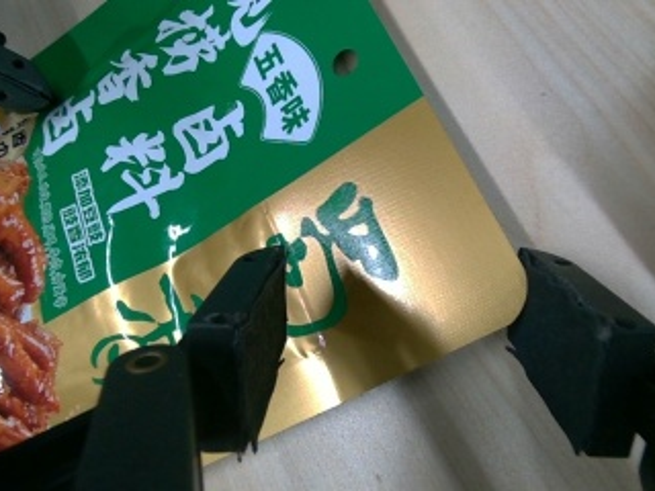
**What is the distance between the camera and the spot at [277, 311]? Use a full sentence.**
The image puts the spot at [277, 311] at a depth of 92 millimetres.

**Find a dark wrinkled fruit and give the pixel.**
I don't see any dark wrinkled fruit in this image.

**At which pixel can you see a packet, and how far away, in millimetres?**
[230, 154], 135 millimetres

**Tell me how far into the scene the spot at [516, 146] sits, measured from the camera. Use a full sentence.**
The depth of the spot at [516, 146] is 113 millimetres.

